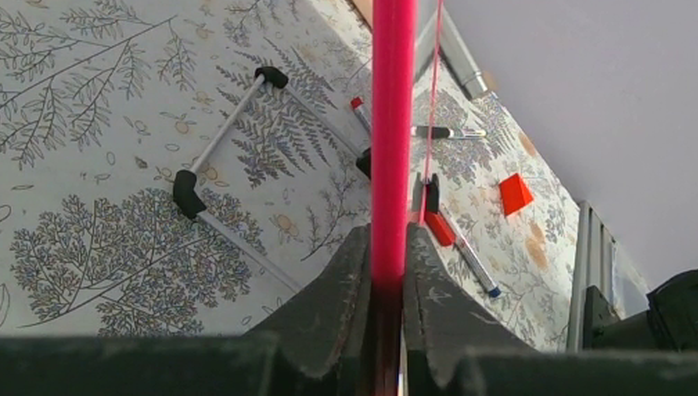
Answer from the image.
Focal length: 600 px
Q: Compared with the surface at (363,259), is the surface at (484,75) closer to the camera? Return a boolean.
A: false
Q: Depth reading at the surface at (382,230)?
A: The depth is 4.0 inches.
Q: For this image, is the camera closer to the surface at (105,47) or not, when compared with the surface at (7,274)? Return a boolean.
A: false
